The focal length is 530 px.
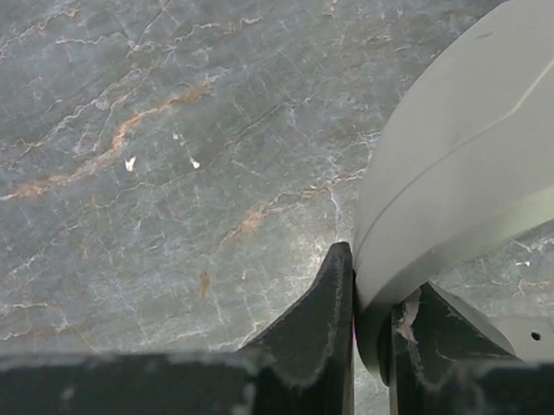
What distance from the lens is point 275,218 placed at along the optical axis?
38.0 cm

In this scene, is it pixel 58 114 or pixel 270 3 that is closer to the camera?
pixel 270 3

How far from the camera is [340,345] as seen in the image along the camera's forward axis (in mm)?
90

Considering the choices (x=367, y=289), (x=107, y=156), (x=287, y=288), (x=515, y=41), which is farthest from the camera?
(x=107, y=156)

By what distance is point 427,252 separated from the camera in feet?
0.29

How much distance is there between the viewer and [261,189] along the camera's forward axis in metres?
0.38

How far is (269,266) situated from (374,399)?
0.391ft

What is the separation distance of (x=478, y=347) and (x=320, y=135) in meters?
0.30

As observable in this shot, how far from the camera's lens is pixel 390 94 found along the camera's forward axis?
0.36 meters

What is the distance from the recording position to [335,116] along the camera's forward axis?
1.203 feet

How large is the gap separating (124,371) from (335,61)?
1.150 ft

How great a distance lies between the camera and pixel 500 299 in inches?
13.54

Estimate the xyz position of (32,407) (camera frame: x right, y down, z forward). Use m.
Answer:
(-0.015, 0.012, 0.036)

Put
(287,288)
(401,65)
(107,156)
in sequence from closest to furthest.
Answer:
(401,65) → (287,288) → (107,156)

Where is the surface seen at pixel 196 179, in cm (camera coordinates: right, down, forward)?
(-5.5, -2.0, 39.2)

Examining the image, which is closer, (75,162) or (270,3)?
(270,3)

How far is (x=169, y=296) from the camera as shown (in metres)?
0.40

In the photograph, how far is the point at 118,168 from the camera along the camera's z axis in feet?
1.33

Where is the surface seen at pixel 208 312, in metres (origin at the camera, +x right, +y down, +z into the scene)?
(-0.046, 0.074, 0.394)

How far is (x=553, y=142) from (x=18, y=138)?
16.50 inches

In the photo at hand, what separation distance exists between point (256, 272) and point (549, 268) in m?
0.20

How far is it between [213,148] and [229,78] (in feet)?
0.17

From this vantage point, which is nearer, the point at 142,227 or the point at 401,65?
the point at 401,65
